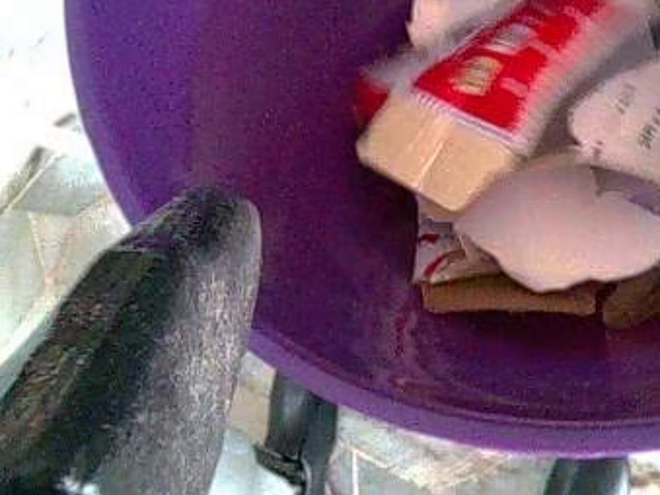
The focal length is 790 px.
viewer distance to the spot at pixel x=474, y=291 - 0.349 m
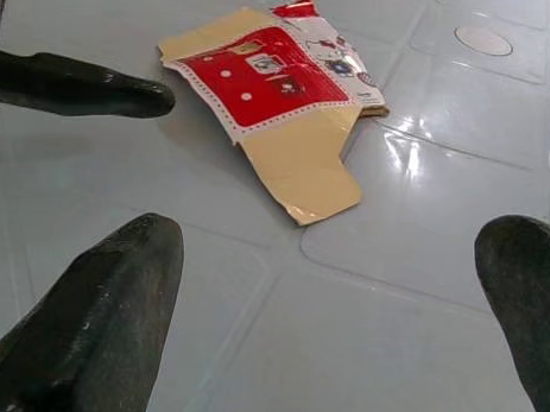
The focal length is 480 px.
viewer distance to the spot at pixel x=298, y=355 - 0.163 m
